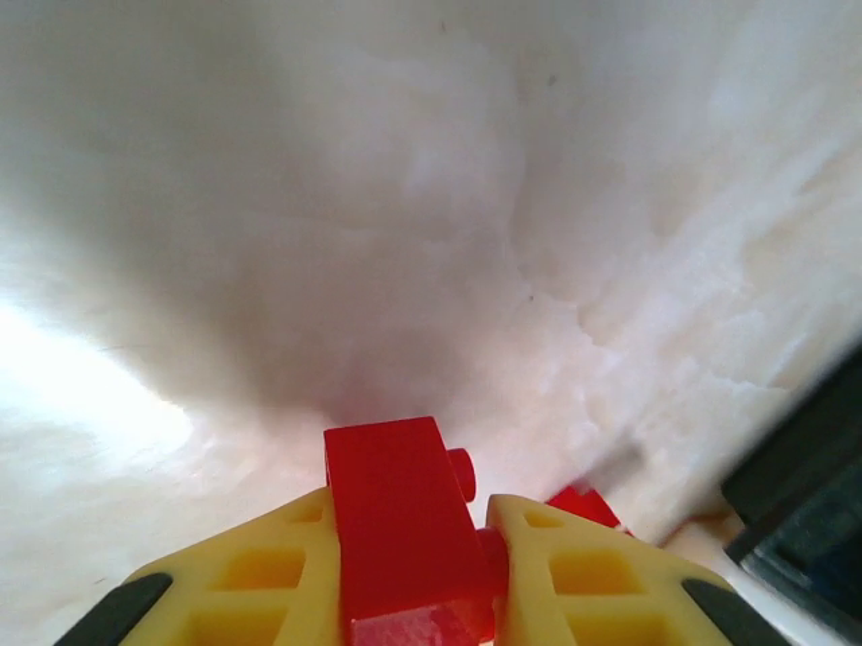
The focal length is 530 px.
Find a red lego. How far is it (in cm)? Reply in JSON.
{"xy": [420, 582], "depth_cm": 6.9}
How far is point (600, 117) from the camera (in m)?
0.089
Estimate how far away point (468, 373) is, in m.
0.115
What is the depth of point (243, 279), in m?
0.079
